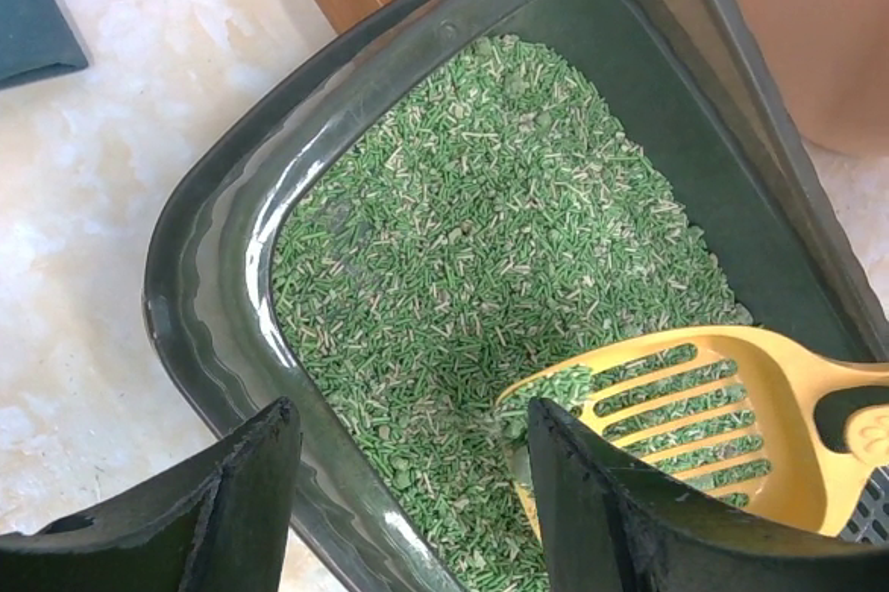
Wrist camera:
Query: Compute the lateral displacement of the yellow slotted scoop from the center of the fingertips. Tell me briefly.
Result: 111 mm right, approximately.
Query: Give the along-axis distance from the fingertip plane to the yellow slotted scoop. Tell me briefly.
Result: 49 mm more.
